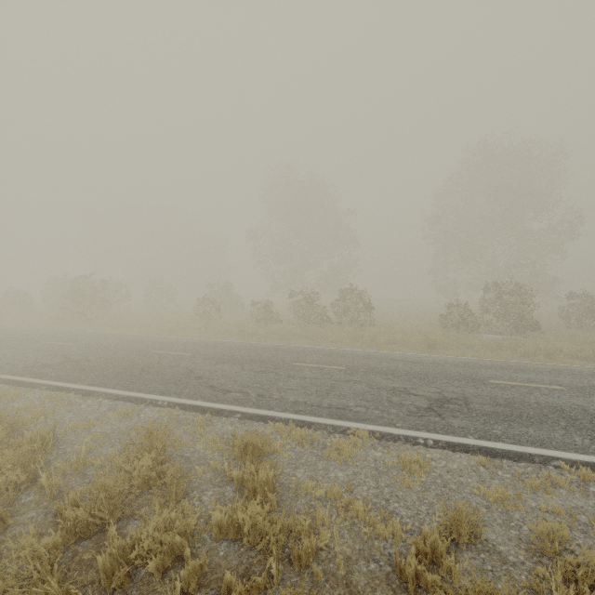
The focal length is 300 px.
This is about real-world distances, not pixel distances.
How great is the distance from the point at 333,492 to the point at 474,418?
3868 millimetres

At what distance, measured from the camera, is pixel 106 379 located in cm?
851

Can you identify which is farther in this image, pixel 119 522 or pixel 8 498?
pixel 8 498

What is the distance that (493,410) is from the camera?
6.61 m

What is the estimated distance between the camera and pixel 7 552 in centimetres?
337

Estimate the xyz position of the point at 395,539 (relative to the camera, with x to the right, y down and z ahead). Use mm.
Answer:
(1133, 2797, 3436)

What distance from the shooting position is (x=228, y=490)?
14.1 feet

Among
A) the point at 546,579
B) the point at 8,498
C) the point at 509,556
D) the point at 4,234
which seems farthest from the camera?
the point at 4,234

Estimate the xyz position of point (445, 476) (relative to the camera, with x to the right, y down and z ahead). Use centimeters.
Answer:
(232, 281, 466)

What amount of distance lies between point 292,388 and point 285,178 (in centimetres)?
3175

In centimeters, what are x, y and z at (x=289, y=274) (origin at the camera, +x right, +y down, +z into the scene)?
(-91, -261, 3409)

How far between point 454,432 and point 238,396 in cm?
477

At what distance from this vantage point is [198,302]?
22.0 meters

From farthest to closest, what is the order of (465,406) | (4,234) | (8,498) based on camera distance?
(4,234)
(465,406)
(8,498)

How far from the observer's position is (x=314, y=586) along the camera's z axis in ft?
9.69

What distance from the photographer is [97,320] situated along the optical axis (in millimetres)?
20188

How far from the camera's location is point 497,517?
385cm

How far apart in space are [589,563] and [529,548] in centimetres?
57

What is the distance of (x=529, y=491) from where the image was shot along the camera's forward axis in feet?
14.3

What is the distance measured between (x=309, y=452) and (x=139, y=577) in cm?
289

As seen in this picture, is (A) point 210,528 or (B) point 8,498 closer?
(A) point 210,528

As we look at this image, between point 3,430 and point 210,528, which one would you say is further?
point 3,430
